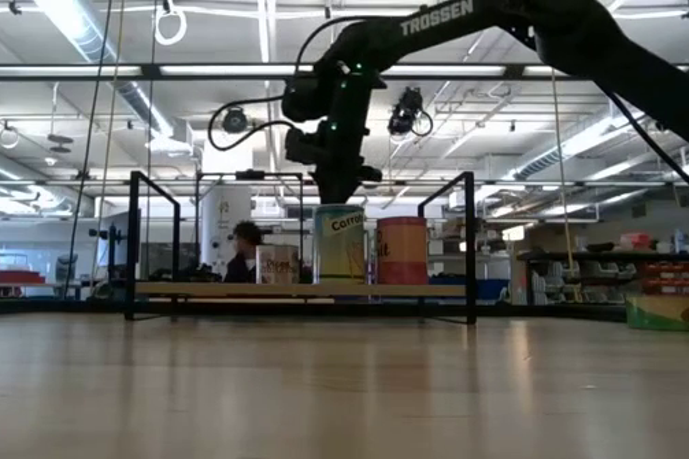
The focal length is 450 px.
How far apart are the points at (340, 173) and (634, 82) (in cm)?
33.3
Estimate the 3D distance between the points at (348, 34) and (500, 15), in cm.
18.7
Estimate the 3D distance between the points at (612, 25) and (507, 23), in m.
0.125
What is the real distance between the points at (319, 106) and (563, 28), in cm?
31.2
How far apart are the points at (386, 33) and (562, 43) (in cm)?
21.4
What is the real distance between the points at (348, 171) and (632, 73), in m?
0.340
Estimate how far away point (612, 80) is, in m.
0.463
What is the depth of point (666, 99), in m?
0.431
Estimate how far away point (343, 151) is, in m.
0.624
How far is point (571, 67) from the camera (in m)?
0.502
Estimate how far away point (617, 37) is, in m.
0.456
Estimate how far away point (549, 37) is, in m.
0.481
